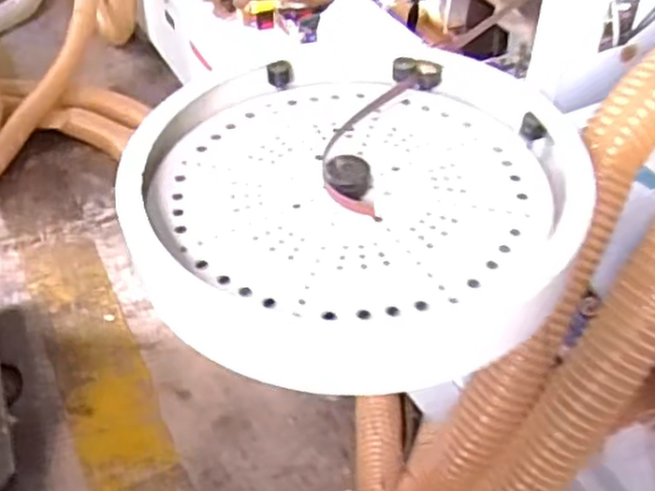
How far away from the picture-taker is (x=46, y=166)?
2.38 m

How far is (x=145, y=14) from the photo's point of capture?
253.6 centimetres

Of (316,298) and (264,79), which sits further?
(264,79)

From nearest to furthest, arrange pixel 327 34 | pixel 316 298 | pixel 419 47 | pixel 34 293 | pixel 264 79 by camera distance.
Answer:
pixel 316 298, pixel 264 79, pixel 419 47, pixel 327 34, pixel 34 293

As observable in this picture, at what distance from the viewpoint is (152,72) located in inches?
109.83

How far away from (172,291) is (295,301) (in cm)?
15.5

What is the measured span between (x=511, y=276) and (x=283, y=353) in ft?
0.97

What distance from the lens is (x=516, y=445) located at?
3.623 ft

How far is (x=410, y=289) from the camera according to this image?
92.7 centimetres

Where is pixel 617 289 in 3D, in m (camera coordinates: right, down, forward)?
(0.405, 0.062, 1.044)

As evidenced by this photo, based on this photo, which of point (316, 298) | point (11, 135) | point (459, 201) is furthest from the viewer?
point (11, 135)

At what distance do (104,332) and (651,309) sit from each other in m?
1.33

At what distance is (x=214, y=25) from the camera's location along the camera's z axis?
6.834 feet

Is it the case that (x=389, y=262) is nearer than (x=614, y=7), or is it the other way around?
(x=389, y=262)

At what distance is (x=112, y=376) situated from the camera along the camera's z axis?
1842mm

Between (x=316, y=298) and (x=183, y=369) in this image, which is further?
(x=183, y=369)

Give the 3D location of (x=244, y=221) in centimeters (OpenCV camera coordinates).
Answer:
(-11.4, -3.3, 102.2)

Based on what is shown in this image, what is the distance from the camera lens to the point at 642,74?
43.55 inches

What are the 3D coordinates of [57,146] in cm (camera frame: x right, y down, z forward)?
(-88.5, -32.4, 244.4)

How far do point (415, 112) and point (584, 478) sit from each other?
0.62m

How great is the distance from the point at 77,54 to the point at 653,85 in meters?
2.05

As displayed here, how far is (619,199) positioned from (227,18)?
128.4 centimetres

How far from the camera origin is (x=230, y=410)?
1717 millimetres
